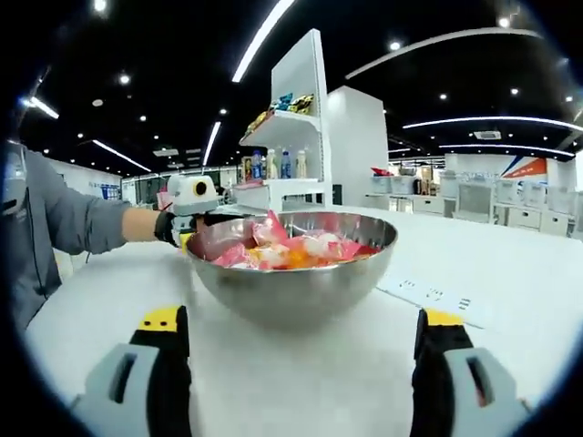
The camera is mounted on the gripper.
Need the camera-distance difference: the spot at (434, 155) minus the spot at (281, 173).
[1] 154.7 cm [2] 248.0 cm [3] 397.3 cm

[3] 397.3 cm

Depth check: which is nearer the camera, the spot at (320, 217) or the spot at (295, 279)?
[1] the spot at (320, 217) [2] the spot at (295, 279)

[2] the spot at (295, 279)

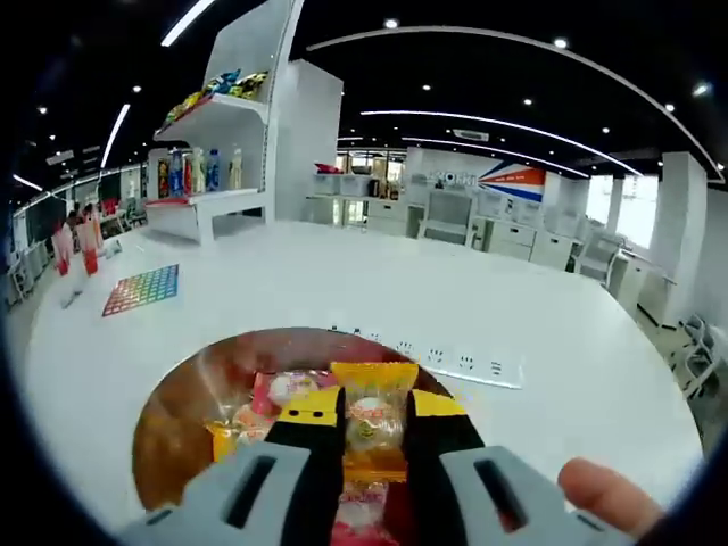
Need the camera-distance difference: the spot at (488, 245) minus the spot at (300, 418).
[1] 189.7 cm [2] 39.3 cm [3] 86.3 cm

[1] 189.7 cm

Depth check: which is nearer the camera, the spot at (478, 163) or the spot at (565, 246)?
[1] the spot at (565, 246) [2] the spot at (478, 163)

[1] the spot at (565, 246)

